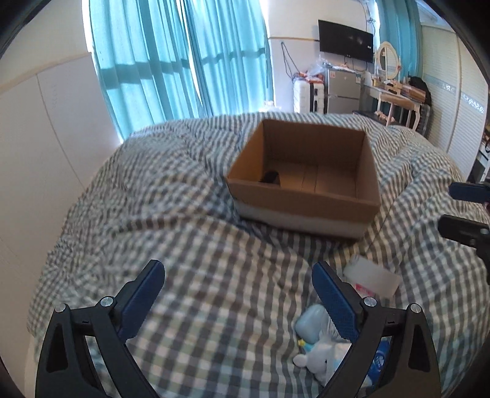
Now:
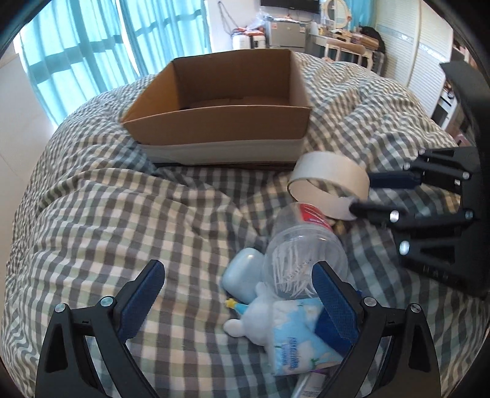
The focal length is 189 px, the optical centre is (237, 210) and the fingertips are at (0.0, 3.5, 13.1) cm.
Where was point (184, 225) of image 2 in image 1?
[273, 281]
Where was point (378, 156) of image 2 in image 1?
[419, 239]
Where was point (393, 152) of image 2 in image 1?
[431, 236]
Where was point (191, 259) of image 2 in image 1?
[278, 308]
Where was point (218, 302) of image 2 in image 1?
[293, 341]
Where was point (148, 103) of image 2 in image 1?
[243, 162]
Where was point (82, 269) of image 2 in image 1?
[192, 306]
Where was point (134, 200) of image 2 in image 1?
[237, 255]
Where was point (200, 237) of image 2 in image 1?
[284, 292]
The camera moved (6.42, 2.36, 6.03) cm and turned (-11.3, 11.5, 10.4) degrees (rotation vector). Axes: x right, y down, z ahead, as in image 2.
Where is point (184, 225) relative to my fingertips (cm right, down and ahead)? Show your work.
Same point in image 1: (273, 281)
Lens distortion: too large to triangulate
Depth by eye ≈ 18.6 cm
Right of the camera ≈ -5.4 cm
Down from the camera ≈ 1.6 cm
Offset = (right, down, depth) - fingertips = (-5.4, 1.6, 18.6) - (0.0, 3.5, 13.1) = (-5.4, -1.9, 5.5) cm
Would the fingertips close on that exact spot? no
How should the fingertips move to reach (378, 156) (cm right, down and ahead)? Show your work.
Same point in image 1: (419, 239)
Lens distortion: too large to triangulate
Depth by eye ≈ 18.7 cm
Right of the camera ≈ 18.2 cm
Down from the camera ≈ -6.9 cm
Offset = (right, down, depth) - fingertips = (18.2, -6.9, 18.7) - (0.0, 3.5, 13.1) = (18.2, -10.4, 5.6) cm
Would the fingertips close on that exact spot? no
